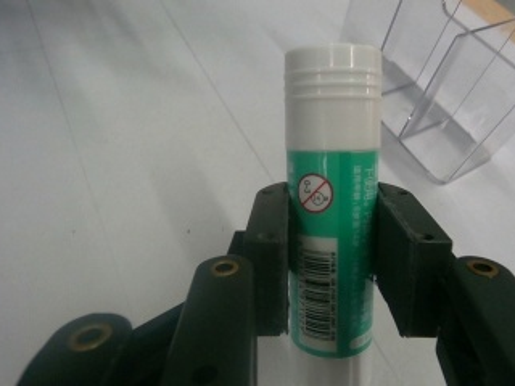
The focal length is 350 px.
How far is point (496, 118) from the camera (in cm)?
18.1
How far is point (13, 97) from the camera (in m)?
0.209
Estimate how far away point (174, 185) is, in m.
0.193
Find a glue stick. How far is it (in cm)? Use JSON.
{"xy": [332, 76], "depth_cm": 8.5}
